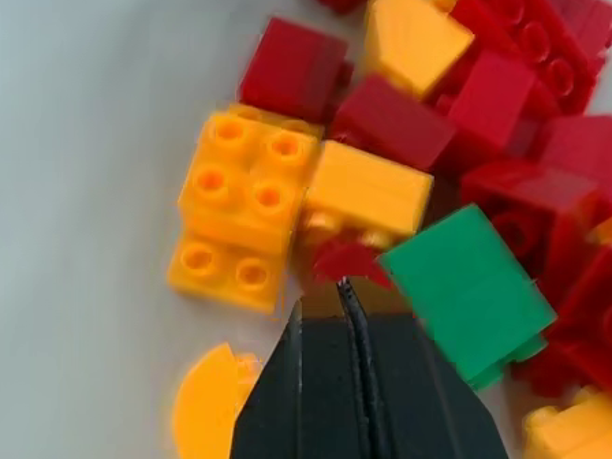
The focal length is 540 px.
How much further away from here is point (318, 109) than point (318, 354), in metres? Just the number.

0.095

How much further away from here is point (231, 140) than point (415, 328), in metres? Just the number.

0.076

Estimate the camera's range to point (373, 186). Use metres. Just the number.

0.144

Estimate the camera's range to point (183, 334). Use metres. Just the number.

0.149

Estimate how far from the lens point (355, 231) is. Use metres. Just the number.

0.145

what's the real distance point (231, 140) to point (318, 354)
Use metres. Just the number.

0.091

